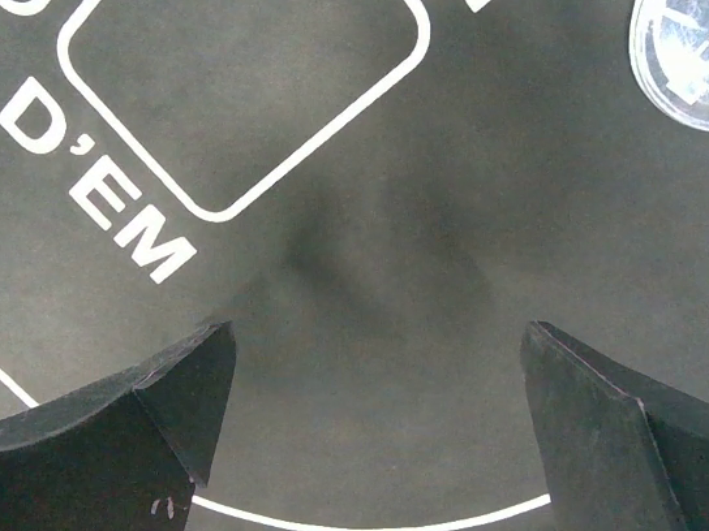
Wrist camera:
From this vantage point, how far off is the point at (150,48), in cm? 16 cm
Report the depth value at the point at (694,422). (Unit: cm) 8 cm
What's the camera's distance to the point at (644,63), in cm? 13 cm
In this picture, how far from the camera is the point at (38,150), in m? 0.18 m
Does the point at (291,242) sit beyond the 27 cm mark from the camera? no
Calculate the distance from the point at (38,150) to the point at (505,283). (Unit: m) 0.15 m
